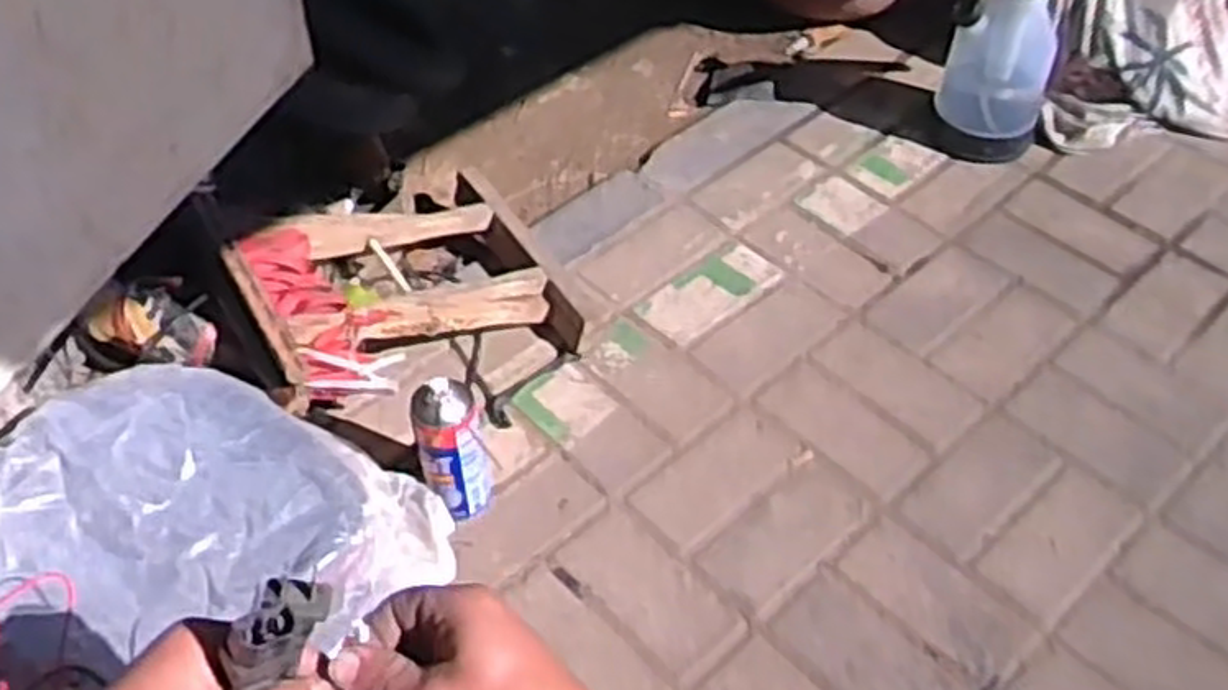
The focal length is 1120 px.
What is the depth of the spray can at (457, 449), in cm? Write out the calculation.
Opposite edges: (432, 378), (471, 519)
Physical size ≈ 14.6 cm
Size in the image = sqrt((471 - 432)^2 + (519 - 378)^2) = 146 px
Distance from the camera = focal length * physical size / size in the image = 1120 * 14.6 / 146 = 112.0 cm
